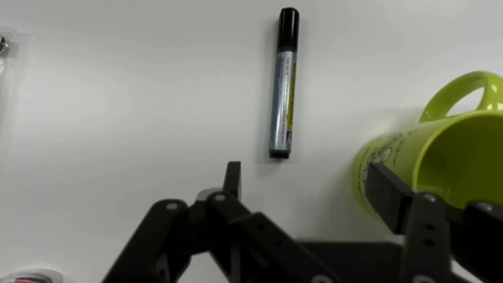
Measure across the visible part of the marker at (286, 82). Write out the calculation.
Physical size ≈ 1.8 cm
Edge pixels: (273, 82), (294, 83)
Size in pixels = √((294 − 273)² + (83 − 82)²) = 21 px
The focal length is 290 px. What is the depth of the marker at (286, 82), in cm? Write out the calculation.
Depth = focal length × physical size ÷ size in pixels = 290 × 1.8 ÷ 21 = 24.9 cm
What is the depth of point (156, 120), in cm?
25.2
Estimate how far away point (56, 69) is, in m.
0.25
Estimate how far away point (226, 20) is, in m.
0.26
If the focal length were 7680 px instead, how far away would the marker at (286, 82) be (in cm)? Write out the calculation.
Depth = focal length × physical size ÷ size in pixels = 7680 × 1.8 ÷ 21 = 658.3 cm
